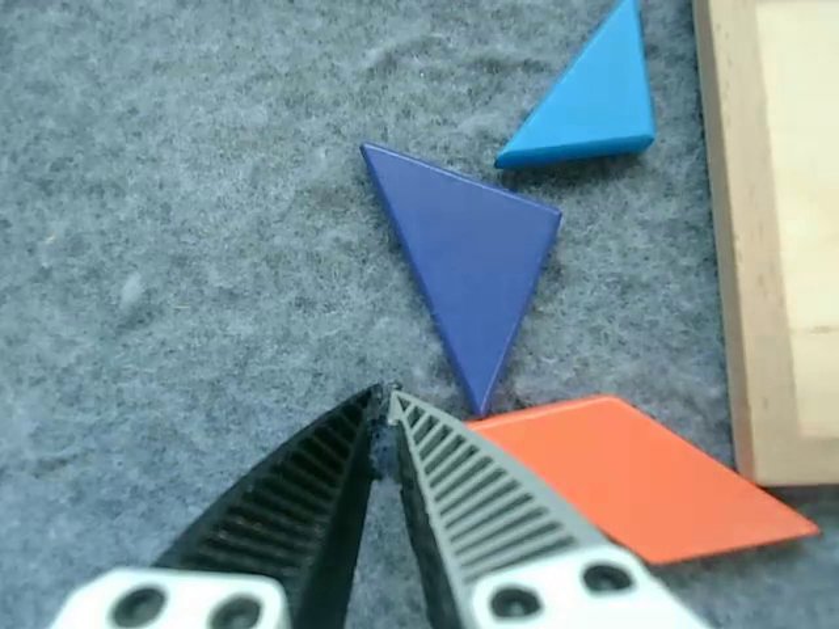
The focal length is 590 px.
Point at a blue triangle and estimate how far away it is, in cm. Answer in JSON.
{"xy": [595, 112], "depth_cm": 12.7}
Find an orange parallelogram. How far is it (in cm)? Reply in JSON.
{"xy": [657, 494], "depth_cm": 11.9}
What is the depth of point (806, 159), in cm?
12.9
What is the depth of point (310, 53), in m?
0.14
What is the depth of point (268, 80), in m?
0.14
